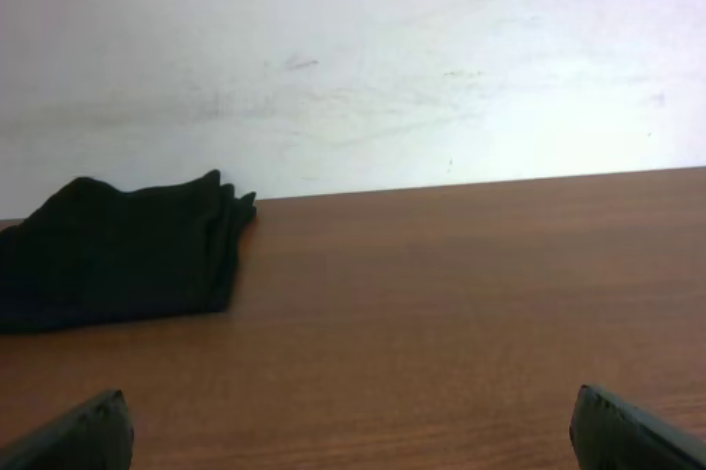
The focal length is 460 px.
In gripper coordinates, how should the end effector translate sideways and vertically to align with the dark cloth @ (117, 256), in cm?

Left: 24.6 cm, then down: 14.0 cm

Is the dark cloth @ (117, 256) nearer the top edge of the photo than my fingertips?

Yes

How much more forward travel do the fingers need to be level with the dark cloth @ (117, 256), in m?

0.349 m

